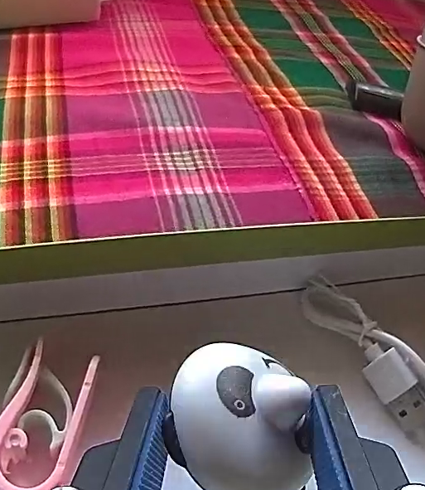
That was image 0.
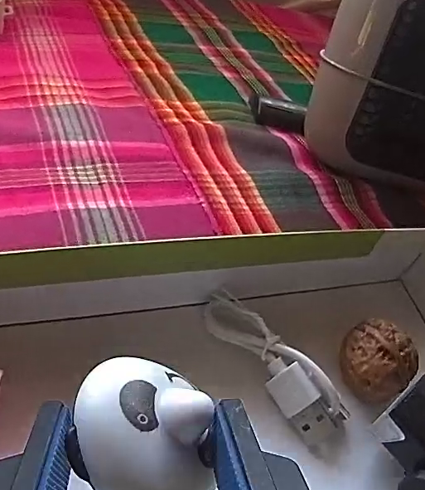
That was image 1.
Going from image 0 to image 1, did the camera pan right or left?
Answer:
Right.
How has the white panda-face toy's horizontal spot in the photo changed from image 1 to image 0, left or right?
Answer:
Right.
